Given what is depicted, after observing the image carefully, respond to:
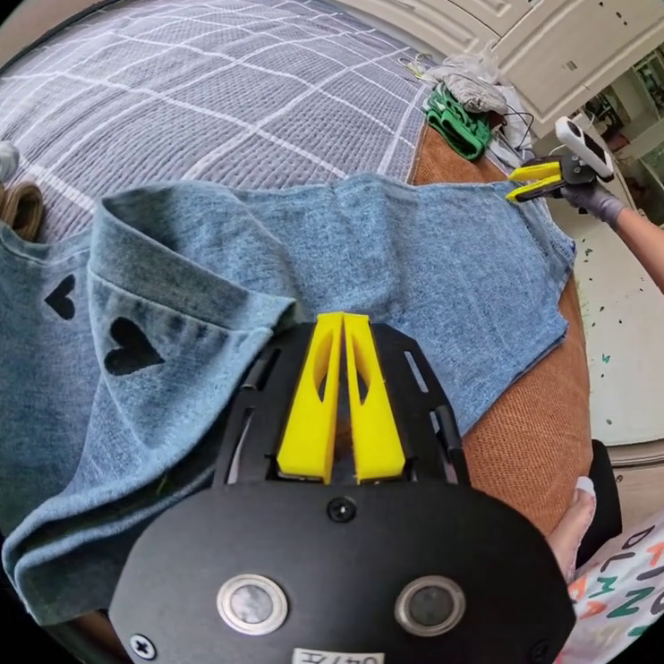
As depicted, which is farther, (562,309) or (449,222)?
(562,309)

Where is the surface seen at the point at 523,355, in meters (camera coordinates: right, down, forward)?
(0.502, 0.070, 0.544)

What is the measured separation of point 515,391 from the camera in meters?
0.51

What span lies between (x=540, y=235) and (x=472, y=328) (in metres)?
0.83

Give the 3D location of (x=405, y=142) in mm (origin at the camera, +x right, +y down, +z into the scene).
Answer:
(224, -584, 623)

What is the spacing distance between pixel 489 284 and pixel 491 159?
0.86 m

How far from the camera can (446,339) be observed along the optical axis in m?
0.45

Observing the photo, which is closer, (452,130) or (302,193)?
(302,193)

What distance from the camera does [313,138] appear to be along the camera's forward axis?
19.21 inches

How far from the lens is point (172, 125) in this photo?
1.183 feet

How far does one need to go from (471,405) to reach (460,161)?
849mm

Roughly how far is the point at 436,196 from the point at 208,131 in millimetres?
579

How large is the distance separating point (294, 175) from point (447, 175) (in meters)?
0.53

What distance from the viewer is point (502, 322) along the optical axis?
1.792 ft

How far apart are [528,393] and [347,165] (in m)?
0.73

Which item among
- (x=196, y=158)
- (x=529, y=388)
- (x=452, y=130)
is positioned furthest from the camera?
(x=452, y=130)

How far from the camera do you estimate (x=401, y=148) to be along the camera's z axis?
60.4cm

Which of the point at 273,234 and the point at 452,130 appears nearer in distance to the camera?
the point at 273,234

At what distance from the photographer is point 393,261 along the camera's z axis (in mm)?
449

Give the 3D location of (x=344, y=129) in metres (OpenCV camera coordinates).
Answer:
(0.028, -0.539, 0.539)

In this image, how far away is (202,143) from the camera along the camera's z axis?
377 mm

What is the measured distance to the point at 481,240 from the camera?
2.021ft

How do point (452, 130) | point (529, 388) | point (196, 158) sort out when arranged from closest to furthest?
point (196, 158) → point (529, 388) → point (452, 130)
